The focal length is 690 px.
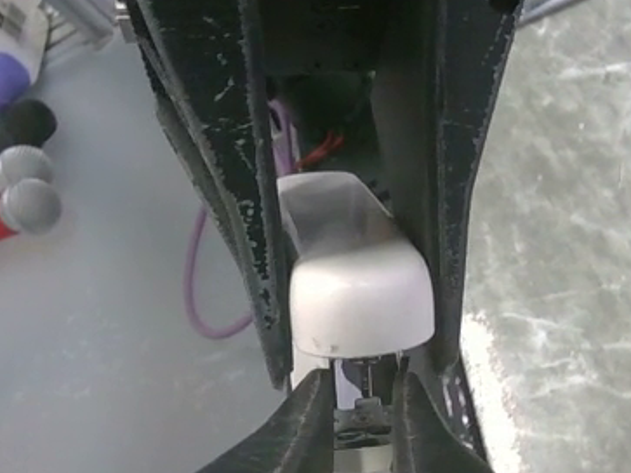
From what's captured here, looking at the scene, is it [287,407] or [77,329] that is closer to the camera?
[287,407]

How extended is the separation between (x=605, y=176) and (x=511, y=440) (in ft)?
0.58

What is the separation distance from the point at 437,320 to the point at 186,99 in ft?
0.21

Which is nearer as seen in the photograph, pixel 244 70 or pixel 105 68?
pixel 244 70

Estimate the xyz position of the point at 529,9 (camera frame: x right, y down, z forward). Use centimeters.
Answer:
(15.7, -16.6, 50.4)

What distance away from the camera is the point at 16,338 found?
2.069 ft

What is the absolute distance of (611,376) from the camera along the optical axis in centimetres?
35.8

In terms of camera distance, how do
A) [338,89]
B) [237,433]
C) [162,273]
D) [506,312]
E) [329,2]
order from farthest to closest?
[162,273] > [338,89] > [237,433] > [506,312] > [329,2]

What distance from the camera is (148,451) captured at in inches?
19.47

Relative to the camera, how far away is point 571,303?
0.39 metres

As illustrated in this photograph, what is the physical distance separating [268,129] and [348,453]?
6.6cm

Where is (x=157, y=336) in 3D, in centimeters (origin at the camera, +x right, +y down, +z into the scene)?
(-12.2, 7.9, 54.3)

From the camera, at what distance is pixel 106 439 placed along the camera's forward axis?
20.48 inches

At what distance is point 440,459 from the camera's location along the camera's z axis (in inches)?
3.55

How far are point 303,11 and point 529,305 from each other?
1.019 ft

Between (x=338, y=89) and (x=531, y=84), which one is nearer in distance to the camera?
(x=531, y=84)

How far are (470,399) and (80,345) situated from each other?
34.4 cm

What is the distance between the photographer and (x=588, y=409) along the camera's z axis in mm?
356

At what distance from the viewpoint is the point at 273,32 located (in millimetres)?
137

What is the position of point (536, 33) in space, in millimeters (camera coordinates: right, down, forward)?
(161, -147, 498)

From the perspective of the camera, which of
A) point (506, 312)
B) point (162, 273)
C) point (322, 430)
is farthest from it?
point (162, 273)

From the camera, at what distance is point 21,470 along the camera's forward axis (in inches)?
21.71

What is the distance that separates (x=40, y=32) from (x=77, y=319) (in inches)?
16.00
